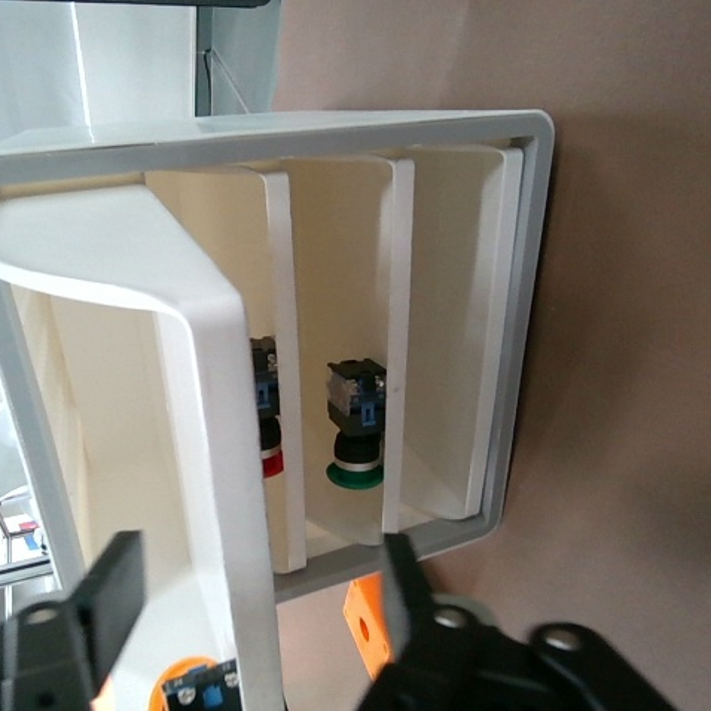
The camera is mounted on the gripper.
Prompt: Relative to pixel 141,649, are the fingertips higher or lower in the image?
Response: The fingertips are higher in the image.

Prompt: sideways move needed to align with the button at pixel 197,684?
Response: The left-right offset of the button at pixel 197,684 with respect to the end effector is 2.4 cm left.

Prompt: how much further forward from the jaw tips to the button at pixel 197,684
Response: The approach-axis offset between the TCP and the button at pixel 197,684 is 3.2 cm.

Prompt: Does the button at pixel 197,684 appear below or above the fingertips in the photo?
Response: The button at pixel 197,684 appears below the fingertips in the photo.

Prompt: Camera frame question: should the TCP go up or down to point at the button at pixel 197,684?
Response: To be aimed dead at the button at pixel 197,684, I should move in my camera view down.

